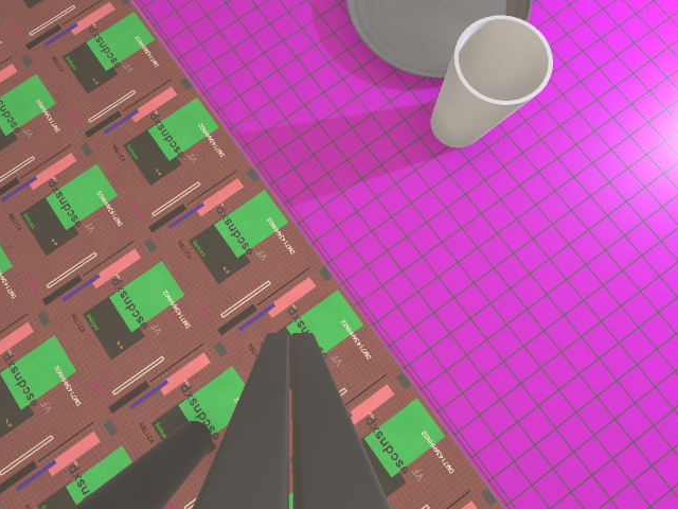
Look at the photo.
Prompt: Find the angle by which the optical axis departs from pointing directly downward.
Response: approx. 10 deg

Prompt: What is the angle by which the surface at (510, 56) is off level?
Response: approx. 84 deg

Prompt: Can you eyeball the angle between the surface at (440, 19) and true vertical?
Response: approx. 90 deg

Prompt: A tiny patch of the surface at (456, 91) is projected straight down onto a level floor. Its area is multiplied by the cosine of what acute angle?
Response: approx. 84 deg

